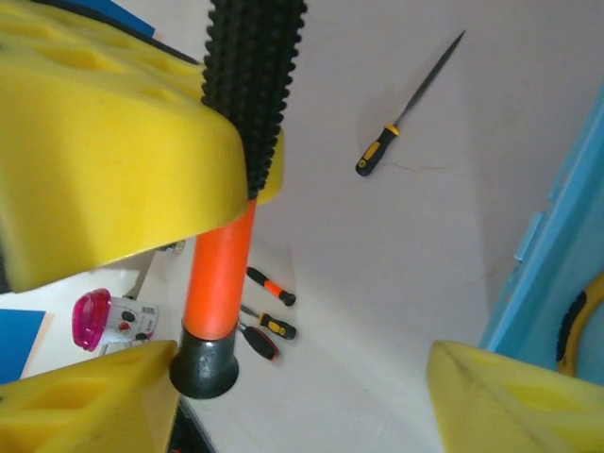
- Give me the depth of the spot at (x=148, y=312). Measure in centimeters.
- 64.0 cm
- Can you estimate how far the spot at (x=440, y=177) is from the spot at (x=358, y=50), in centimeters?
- 21.7 cm
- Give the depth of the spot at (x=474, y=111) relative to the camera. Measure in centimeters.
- 34.3 cm
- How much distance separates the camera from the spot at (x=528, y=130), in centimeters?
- 30.8 cm
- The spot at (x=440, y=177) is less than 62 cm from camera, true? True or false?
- True
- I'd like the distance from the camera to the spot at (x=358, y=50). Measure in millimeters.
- 464 mm
